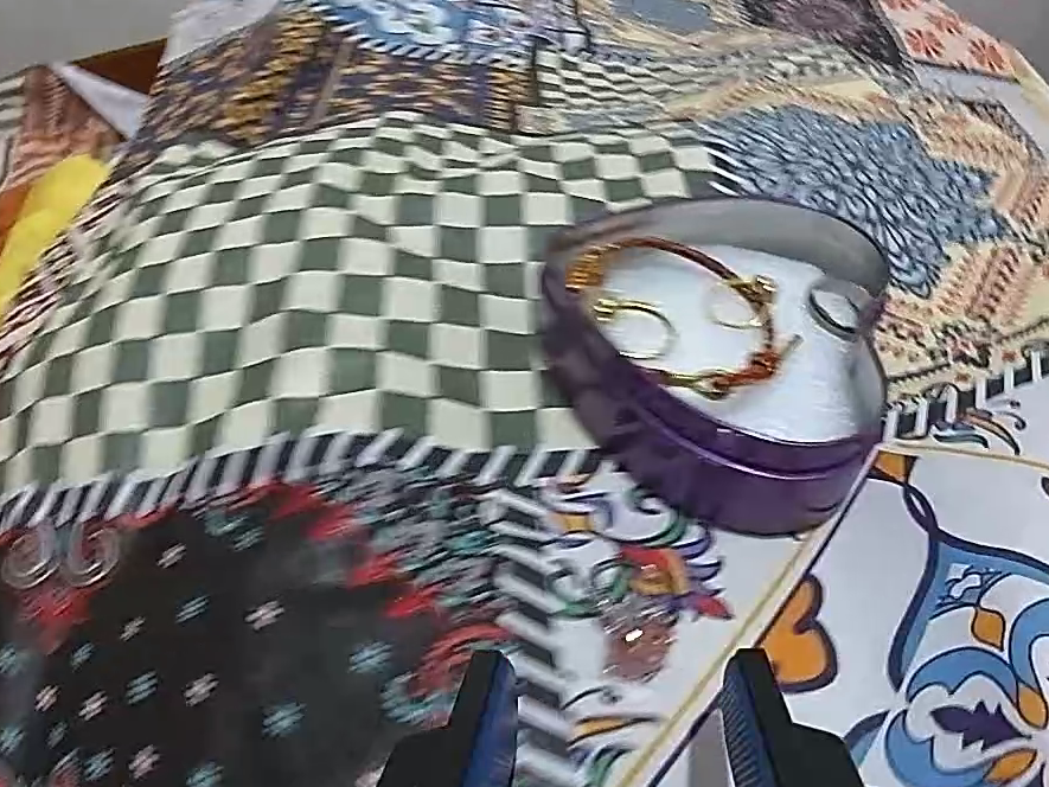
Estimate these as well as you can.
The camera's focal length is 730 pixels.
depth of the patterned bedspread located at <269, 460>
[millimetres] 167 mm.
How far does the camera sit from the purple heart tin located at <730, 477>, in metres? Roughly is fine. 0.17 m.
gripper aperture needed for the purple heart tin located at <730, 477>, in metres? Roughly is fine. 0.09 m.
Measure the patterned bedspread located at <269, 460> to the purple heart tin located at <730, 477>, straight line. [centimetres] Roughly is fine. 11 cm.
